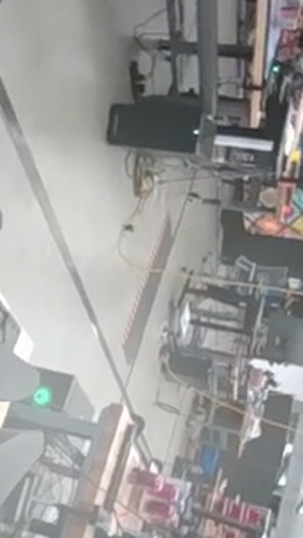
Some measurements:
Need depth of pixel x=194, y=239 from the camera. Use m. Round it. 6.6 m.
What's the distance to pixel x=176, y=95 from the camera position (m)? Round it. 4.2 m.
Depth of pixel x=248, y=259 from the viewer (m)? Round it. 6.5 m.
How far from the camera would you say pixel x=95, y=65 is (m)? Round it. 3.5 m.
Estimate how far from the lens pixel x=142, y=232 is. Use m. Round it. 4.9 m.
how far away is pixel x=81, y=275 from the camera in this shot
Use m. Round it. 3.8 m.
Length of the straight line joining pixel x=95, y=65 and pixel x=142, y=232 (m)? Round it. 1.7 m.
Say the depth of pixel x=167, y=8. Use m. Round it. 4.0 m.
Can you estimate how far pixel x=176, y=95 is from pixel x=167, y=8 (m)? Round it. 0.5 m.
